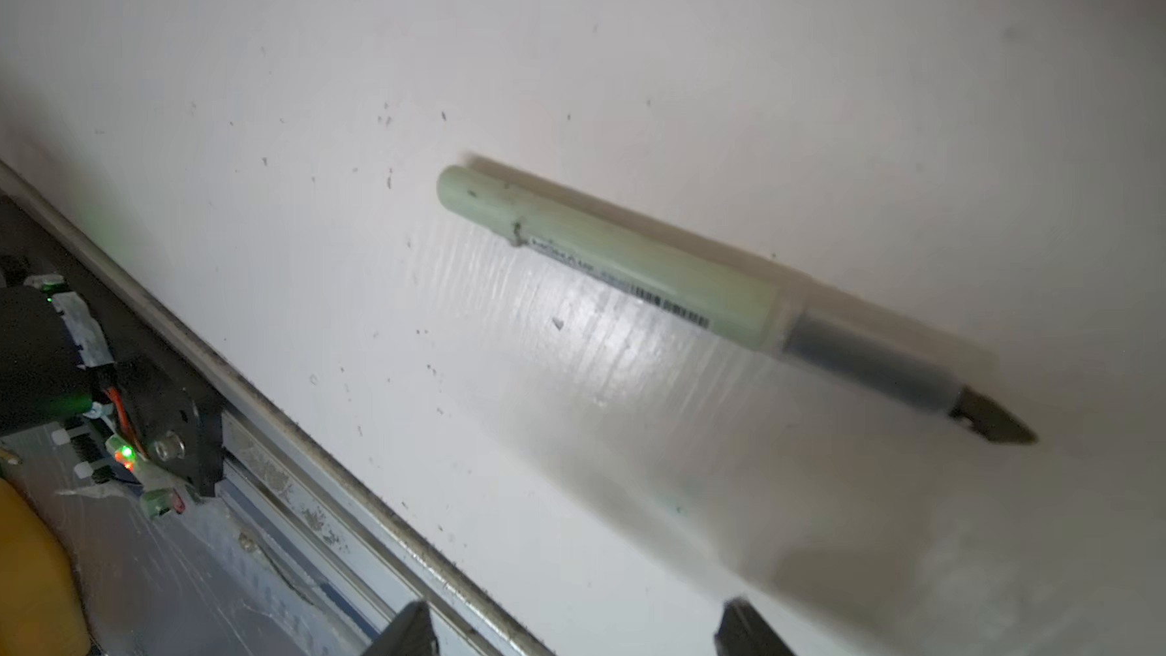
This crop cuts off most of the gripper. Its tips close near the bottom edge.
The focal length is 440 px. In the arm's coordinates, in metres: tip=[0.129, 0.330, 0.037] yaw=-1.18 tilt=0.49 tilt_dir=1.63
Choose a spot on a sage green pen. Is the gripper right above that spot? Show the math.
Sage green pen: pixel (746, 309)
Where the gripper would land: (623, 539)
Error right in the image: about 0.026 m
Error up in the image: about 0.062 m
Image right, in the arm's axes = (cos(yaw), sin(yaw)) = (cos(-1.18), sin(-1.18)) = (0.381, -0.925)
Image up, in the arm's axes = (-sin(yaw), cos(yaw)) = (0.925, 0.381)
Move = error right * image right + error up * image up = 0.026 * (0.381, -0.925) + 0.062 * (0.925, 0.381) = (0.067, 0.000) m
Goal = tip + move = (0.129, 0.330) + (0.067, 0.000) = (0.196, 0.330) m
Distance to move = sqrt(0.067^2 + 0.000^2) = 0.067 m
Lined up (within 0.02 m)? 0.067 >= 0.02, so no
